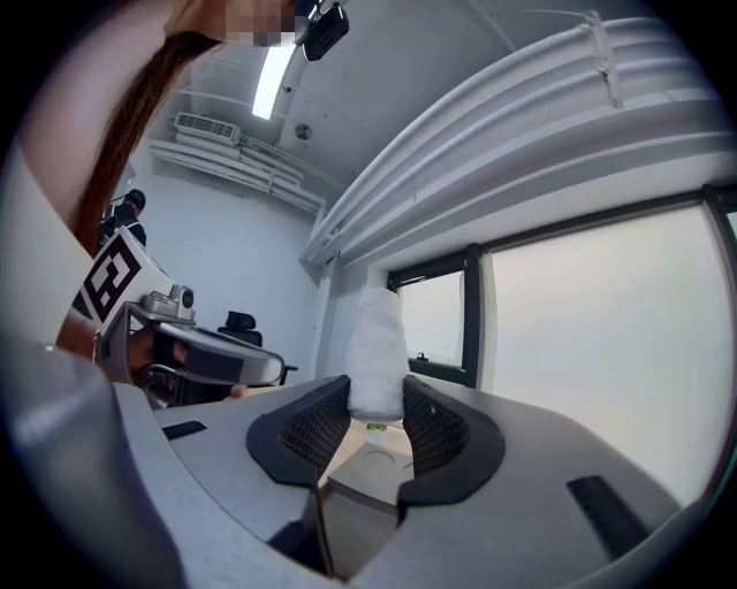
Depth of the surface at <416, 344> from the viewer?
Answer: 142.8cm
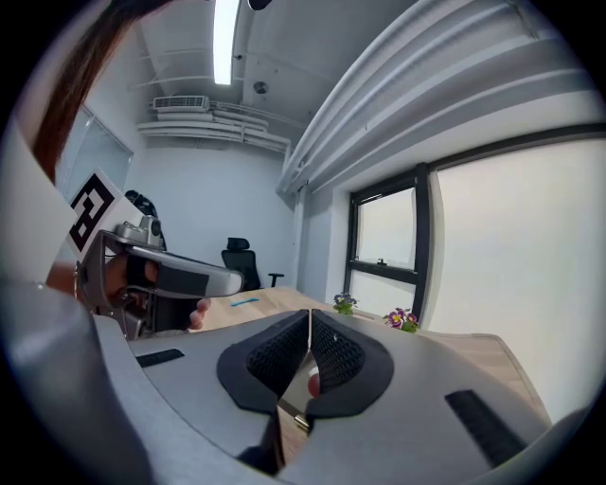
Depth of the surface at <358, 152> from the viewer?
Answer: 120.6cm
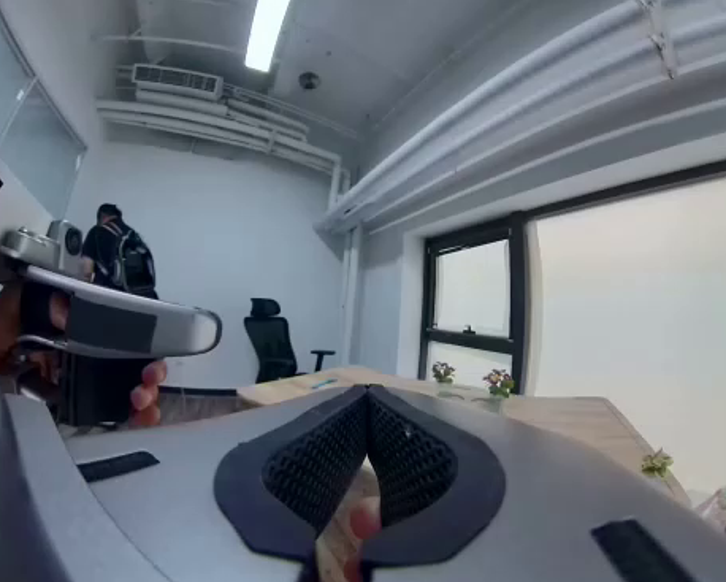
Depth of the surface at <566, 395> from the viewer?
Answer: 108.6cm
